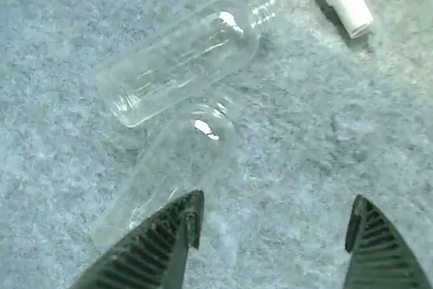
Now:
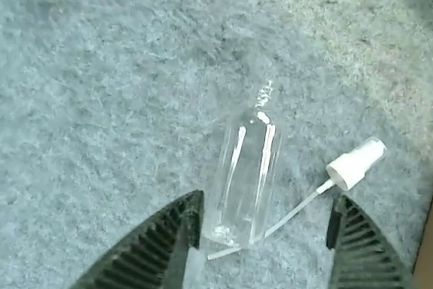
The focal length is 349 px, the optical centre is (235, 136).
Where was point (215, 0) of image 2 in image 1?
[316, 93]
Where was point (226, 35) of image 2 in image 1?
[340, 136]
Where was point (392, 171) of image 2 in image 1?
out of view
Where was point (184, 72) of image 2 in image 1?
[297, 192]
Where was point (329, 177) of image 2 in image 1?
out of view
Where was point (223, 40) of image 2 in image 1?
[337, 141]
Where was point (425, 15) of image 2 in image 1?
out of view
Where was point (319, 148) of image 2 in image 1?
out of view
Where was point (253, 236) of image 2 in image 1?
out of view
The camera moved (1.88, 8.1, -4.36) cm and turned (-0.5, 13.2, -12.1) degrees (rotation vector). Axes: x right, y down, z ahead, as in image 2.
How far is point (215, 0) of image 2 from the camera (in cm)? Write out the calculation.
Match in image 1: (316, 93)
Lens distortion: small
With the camera's turn undone = (316, 93) rotated by (0.5, -13.2, 12.1) degrees = (242, 100)
Shift in y = 100 − 0 = 100 px
Pixels from centre = 100 − 136 = -36 px
Depth = (focal length × move down − pixels from centre × move ahead) / shift = (349 × 8.1 − (-36) × (-4.36)) / 100 = (2826.9 − 156.96) / 100 = 2669.94 / 100 = 26.7 cm
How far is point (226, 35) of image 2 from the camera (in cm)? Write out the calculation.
Match in image 1: (340, 136)
Lens distortion: small
With the camera's turn undone = (340, 136) rotated by (0.5, -13.2, 12.1) degrees = (255, 146)
Shift in y = 146 − 35 = 111 px
Pixels from centre = 146 − 136 = 10 px
Depth = (focal length × move down − pixels from centre × move ahead) / shift = (349 × 8.1 − 10 × (-4.36)) / 111 = (2826.9 − (-43.6)) / 111 = 2870.5 / 111 = 25.9 cm
